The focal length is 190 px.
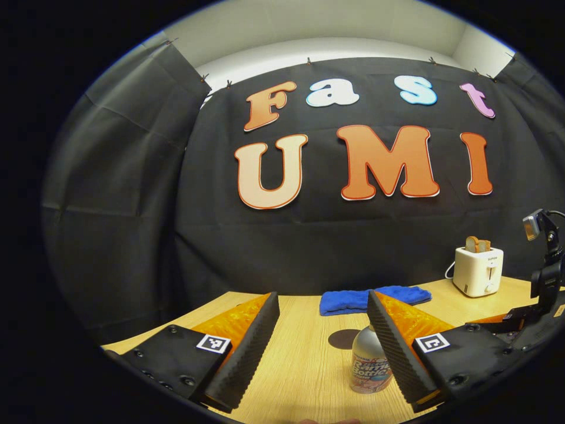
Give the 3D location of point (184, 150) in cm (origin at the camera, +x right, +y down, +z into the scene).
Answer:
(-52.3, -35.4, 83.7)

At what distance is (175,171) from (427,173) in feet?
3.343

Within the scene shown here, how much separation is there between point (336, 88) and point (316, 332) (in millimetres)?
1002

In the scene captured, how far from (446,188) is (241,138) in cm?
84.2

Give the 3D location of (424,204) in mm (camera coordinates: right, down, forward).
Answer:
(442, -29, 471)

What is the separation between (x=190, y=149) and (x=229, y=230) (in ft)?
1.822

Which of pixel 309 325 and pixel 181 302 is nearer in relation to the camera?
pixel 309 325

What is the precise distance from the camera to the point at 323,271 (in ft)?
1.901

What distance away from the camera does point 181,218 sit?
733mm

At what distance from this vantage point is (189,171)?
79.4cm

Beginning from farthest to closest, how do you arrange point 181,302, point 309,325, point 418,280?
1. point 181,302
2. point 418,280
3. point 309,325

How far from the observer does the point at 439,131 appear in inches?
17.90

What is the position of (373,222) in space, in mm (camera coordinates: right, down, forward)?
(277, 36, 526)

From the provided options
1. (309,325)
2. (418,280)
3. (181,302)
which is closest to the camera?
(309,325)

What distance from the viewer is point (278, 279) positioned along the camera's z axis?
62.0cm

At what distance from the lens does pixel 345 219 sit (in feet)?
1.820

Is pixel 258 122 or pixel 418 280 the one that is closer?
pixel 418 280

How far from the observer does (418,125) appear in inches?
19.27

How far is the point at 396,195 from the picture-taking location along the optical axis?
50.1 centimetres

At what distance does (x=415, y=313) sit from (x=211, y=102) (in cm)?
136.6

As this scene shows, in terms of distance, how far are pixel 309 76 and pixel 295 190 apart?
73.4cm

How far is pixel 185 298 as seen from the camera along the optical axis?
2.179ft

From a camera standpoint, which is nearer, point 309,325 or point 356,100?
point 309,325
